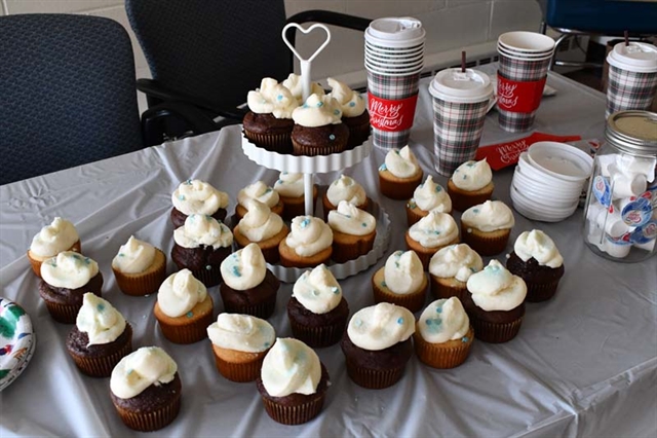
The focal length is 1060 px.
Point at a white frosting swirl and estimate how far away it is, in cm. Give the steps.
Position in the image: (241, 333)
Edges: (207, 329), (275, 337)
Span in pixels = √((275 - 207)² + (337 - 329)²) = 68 px
Actual span ≈ 6.9 cm
Depth = focal length × actual span / span in pixels = 1060 × 6.9 / 68 = 107.6 cm
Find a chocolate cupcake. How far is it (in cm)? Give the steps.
Position in the image: (317, 308)
Edges: (315, 267), (319, 347)
Span in pixels = √((319 - 315)² + (347 - 267)²) = 80 px
Actual span ≈ 8.3 cm
Depth = focal length × actual span / span in pixels = 1060 × 8.3 / 80 = 110.0 cm
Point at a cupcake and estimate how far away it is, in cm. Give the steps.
Position in the image: (293, 382)
Edges: (288, 337), (296, 424)
Span in pixels = √((296 - 288)² + (424 - 337)²) = 87 px
Actual span ≈ 8.3 cm
Depth = focal length × actual span / span in pixels = 1060 × 8.3 / 87 = 101.1 cm
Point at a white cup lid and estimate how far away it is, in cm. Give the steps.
Position in the image: (461, 85)
Edges: (429, 84), (492, 86)
Span in pixels = √((492 - 429)² + (86 - 84)²) = 63 px
Actual span ≈ 8.3 cm
Depth = focal length × actual span / span in pixels = 1060 × 8.3 / 63 = 139.7 cm
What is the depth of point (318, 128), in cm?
116.8
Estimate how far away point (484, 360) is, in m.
1.111
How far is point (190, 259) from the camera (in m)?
1.192
